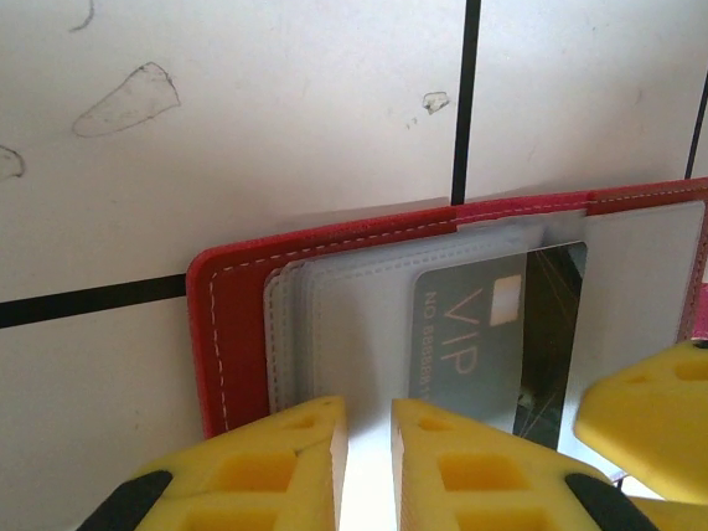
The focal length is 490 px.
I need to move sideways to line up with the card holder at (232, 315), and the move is 2 centimeters to the left.
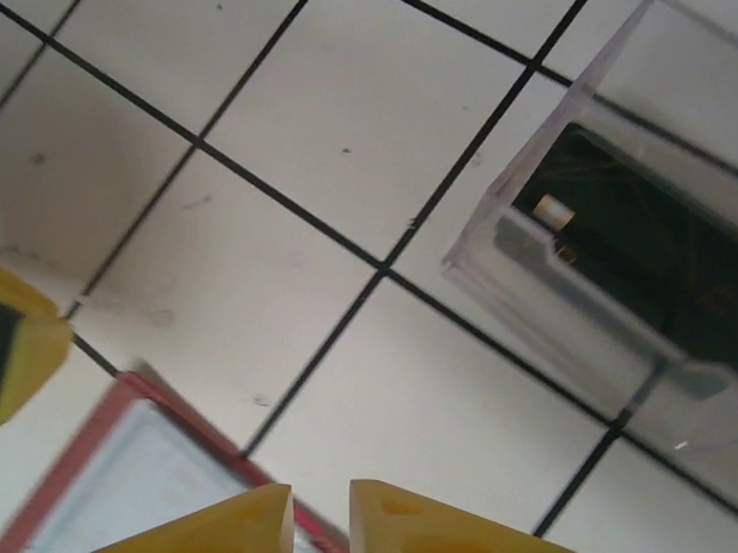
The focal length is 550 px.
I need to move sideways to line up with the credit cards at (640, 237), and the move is 9 centimeters to the right.
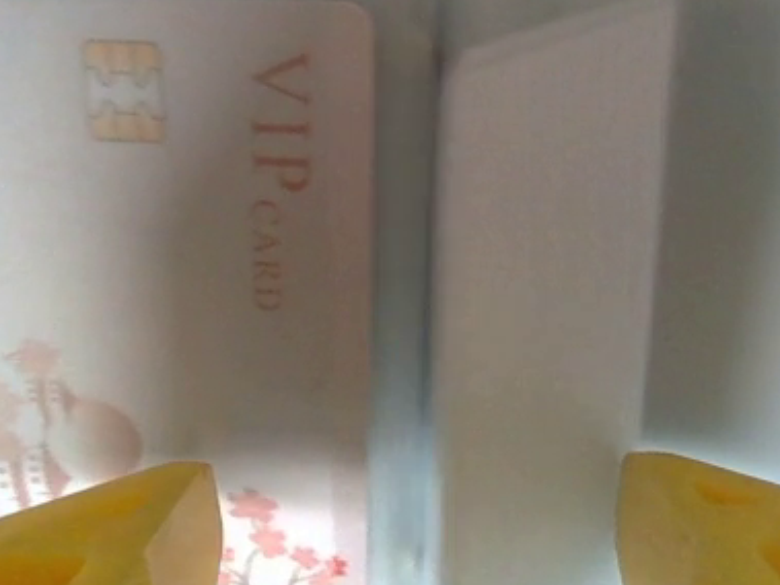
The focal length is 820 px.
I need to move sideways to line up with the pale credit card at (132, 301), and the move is 3 centimeters to the left.
